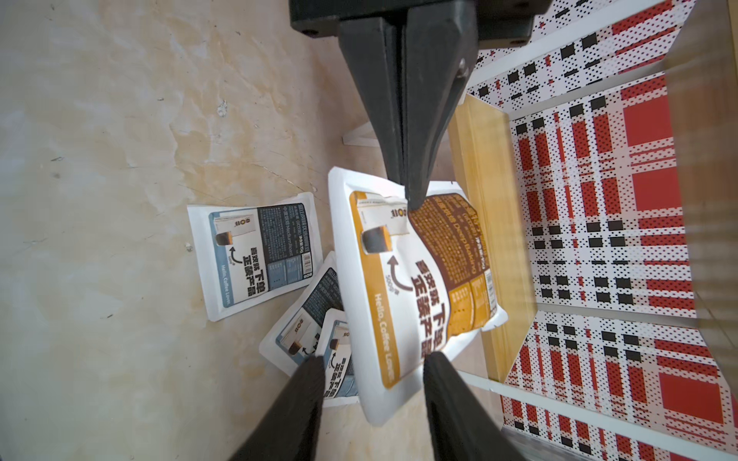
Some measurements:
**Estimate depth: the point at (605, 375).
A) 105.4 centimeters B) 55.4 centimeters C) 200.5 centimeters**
B

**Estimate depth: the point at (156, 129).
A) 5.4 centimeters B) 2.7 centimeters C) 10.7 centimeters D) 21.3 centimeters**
D

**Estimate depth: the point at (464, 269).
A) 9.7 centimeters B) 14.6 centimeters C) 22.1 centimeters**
B

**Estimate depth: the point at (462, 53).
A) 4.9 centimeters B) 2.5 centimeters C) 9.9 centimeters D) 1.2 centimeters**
C

